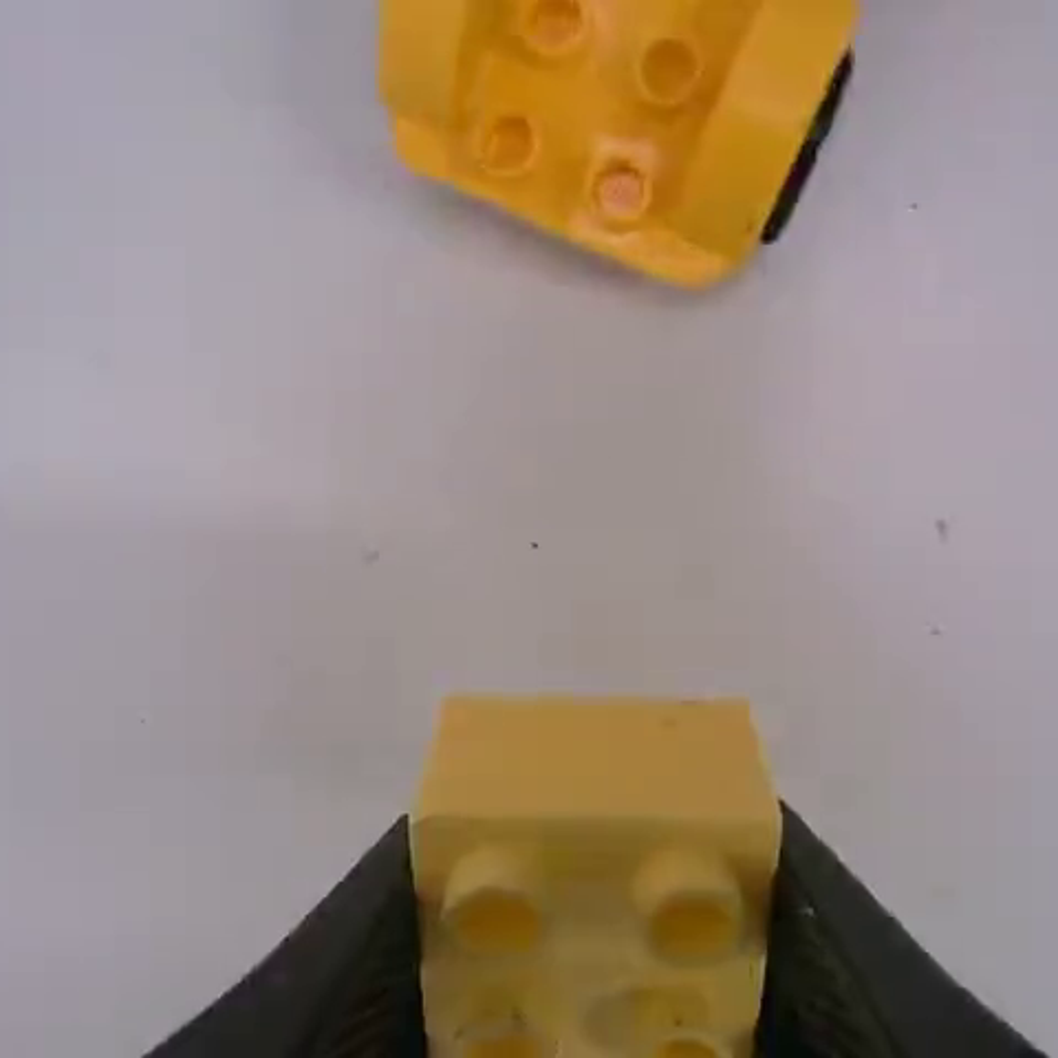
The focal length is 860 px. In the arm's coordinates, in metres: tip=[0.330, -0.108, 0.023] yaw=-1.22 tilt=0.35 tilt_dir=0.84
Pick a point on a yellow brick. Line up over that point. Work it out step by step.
Yellow brick: at (596, 838)
Spot straight below the gripper: (596, 849)
Gap right in the image ~ 0.002 m
Gap up in the image ~ 0.010 m
Image right, in the arm's axes = (cos(yaw), sin(yaw)) = (cos(-1.22), sin(-1.22)) = (0.344, -0.939)
Image up, in the arm's axes = (-sin(yaw), cos(yaw)) = (0.939, 0.344)
Move = gap right * image right + gap up * image up = 0.002 * (0.344, -0.939) + 0.010 * (0.939, 0.344) = (0.010, 0.002) m
Goal = tip + move = (0.330, -0.108) + (0.010, 0.002) = (0.340, -0.106) m
Distance to move = sqrt(0.010**2 + 0.002**2) = 0.010 m
Already lined up (within 0.02 m)? 0.010 < 0.02, so yes
